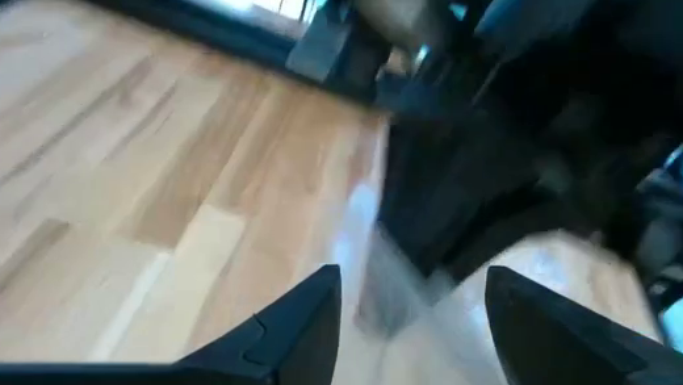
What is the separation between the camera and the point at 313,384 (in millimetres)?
77

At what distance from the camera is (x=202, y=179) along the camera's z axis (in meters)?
0.374

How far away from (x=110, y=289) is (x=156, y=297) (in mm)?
29

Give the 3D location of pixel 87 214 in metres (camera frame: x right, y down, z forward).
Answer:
(-0.185, 0.017, 0.316)

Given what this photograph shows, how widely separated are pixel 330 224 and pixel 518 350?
12.22 inches

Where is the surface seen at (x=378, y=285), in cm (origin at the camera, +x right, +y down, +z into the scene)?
(1.3, 3.3, 14.7)

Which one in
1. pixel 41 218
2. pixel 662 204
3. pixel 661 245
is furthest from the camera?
pixel 662 204

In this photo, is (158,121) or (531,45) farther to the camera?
(158,121)

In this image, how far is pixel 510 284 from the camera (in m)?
0.086

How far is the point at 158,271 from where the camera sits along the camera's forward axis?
11.90 inches

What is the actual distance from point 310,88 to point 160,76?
0.167m

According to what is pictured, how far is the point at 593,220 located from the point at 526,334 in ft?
0.276

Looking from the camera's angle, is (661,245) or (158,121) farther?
(158,121)

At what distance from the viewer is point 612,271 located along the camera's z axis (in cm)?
45.8

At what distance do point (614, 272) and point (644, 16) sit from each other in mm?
435

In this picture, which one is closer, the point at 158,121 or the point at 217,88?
the point at 158,121

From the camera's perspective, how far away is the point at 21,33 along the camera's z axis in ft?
1.409

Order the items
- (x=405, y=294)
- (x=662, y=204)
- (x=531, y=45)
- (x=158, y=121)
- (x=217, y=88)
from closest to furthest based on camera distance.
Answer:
(x=531, y=45) → (x=405, y=294) → (x=158, y=121) → (x=217, y=88) → (x=662, y=204)

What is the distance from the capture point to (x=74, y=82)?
1.336 ft

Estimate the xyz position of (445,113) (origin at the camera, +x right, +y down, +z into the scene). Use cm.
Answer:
(3.1, -2.4, 12.7)

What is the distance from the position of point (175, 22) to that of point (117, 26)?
61 millimetres

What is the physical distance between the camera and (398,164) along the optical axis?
0.499 ft

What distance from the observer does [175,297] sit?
11.51 inches
